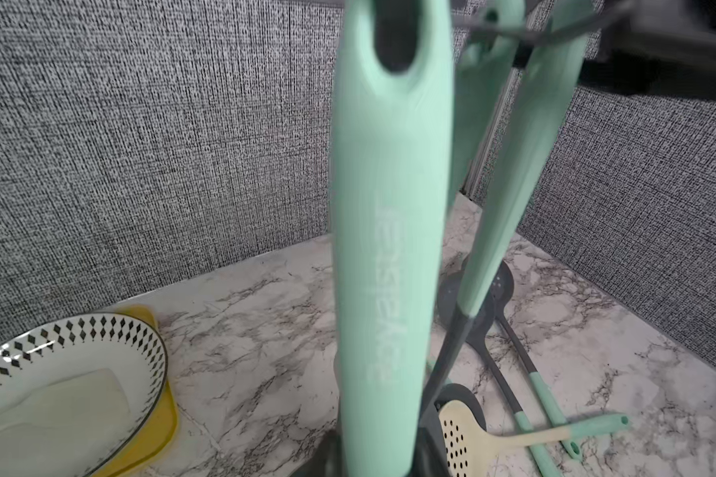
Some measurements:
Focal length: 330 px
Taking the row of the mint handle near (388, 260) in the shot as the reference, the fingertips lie below it.
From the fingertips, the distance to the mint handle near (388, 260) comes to 0.07 m.
